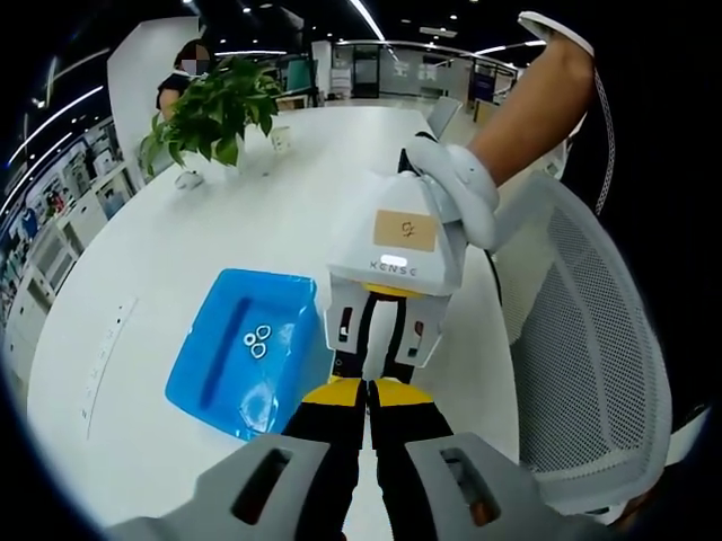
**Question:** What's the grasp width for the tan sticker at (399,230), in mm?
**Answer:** 15 mm

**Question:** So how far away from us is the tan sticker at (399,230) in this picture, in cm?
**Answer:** That's 9.9 cm.

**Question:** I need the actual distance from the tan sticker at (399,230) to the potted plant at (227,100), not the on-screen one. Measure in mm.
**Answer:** Somewhere around 510 mm.

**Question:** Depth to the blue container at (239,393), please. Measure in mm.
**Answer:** Its depth is about 197 mm.

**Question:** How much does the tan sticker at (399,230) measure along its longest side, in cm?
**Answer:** Around 2.7 cm, longest side.

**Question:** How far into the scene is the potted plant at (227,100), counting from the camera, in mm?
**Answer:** I'd estimate 337 mm.

